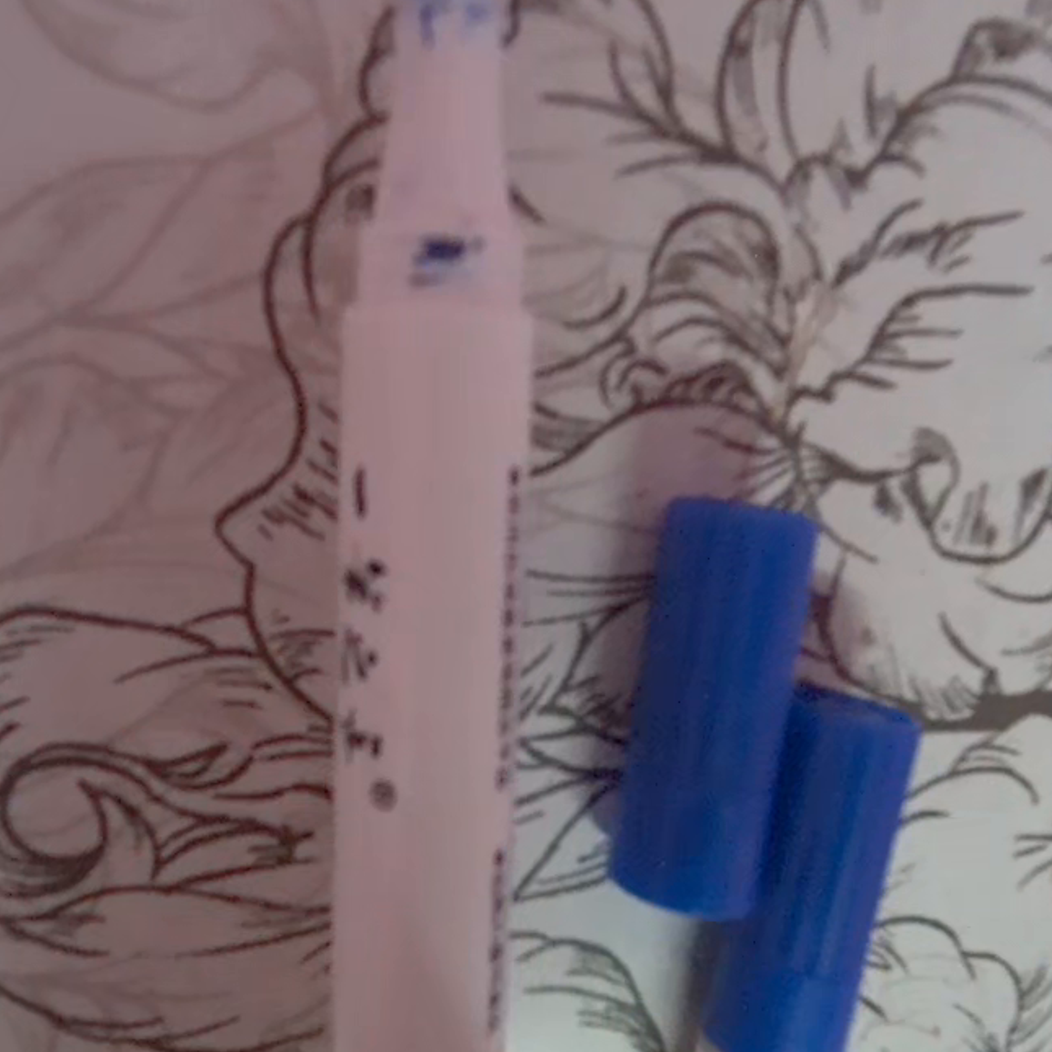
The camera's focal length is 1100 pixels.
Q: Let me know the length of the blue cap at x=734, y=561.
Options: 2cm | 3cm | 7cm | 1cm
A: 3cm
Q: Find the distance between the blue cap at x=734, y=561 and the white pen at x=441, y=724.
Options: 3cm | 6cm | 9cm | 16cm
A: 3cm
Q: how wide is the blue cap at x=734, y=561, more than 3cm?
Options: No | Yes
A: No
